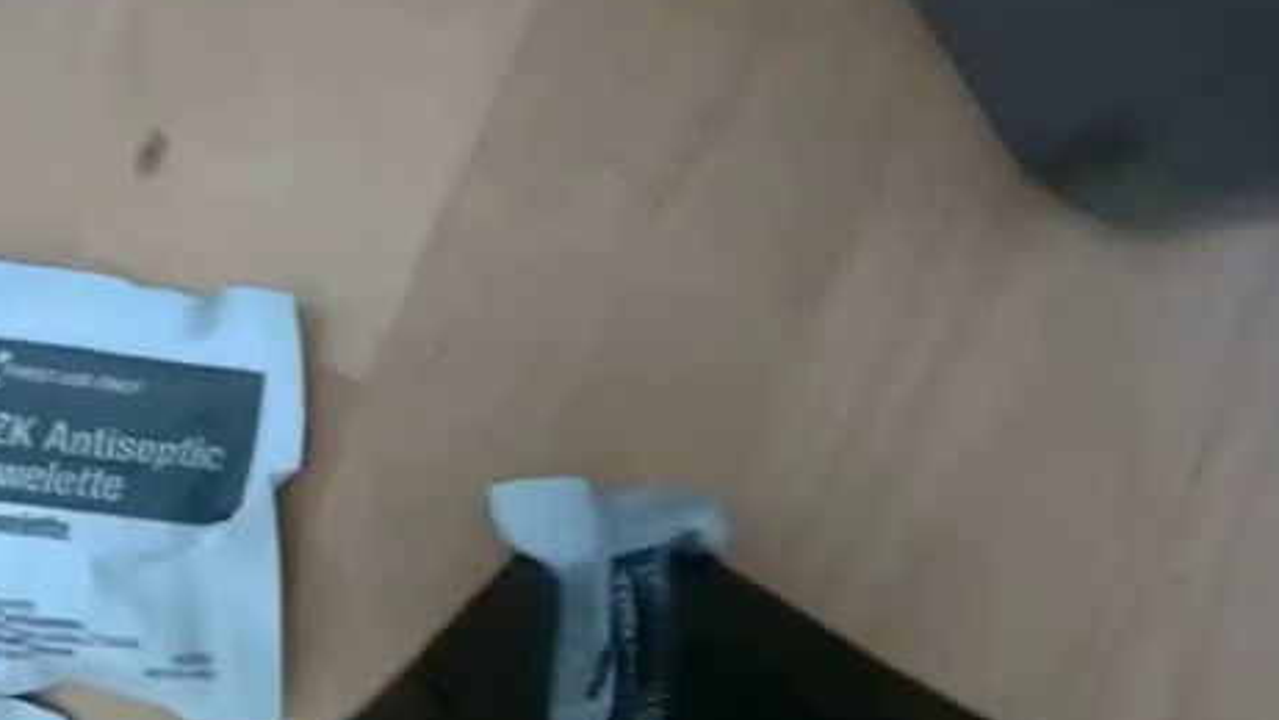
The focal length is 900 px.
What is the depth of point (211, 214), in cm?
10.1
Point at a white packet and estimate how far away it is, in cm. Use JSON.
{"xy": [101, 394], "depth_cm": 10.2}
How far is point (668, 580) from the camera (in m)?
0.10
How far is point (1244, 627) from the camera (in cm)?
9.8
